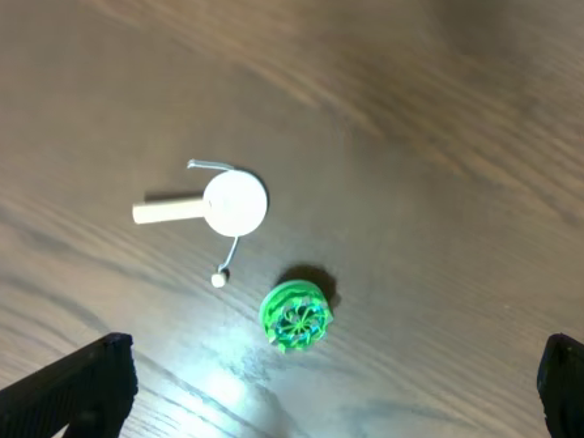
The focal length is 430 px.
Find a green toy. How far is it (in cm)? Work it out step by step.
Pixel: (294, 311)
Edges: (265, 330), (326, 300)
Apparent size = √((326 - 265)² + (330 - 300)²) = 68 px
Actual size ≈ 4.8 cm
Distance = focal length × actual size / apparent size = 430 × 4.8 / 68 = 30.4 cm
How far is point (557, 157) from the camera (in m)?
0.350
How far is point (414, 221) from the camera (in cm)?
34.7
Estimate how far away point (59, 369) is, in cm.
7.5
